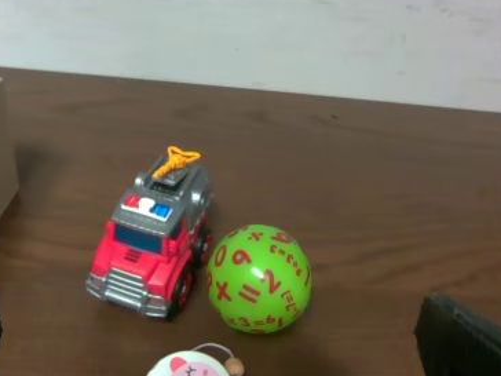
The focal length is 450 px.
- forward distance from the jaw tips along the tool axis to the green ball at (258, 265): 13.4 centimetres.
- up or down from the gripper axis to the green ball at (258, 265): Down.
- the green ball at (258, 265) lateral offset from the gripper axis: 3.0 centimetres right.
